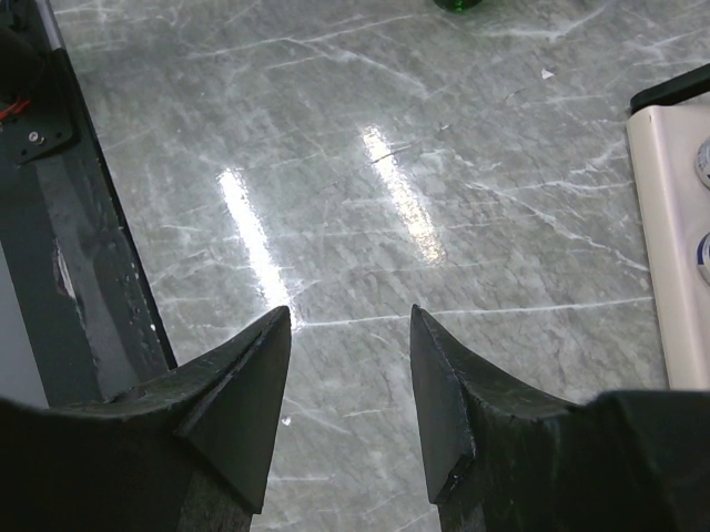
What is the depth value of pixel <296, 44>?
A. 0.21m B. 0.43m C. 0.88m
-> B
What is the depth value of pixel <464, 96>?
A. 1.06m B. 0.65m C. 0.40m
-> C
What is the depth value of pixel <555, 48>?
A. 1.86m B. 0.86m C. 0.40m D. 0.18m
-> C
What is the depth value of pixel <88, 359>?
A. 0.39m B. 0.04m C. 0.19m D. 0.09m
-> A
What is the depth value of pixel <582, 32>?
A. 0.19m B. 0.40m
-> B
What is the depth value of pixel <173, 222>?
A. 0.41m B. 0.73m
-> A
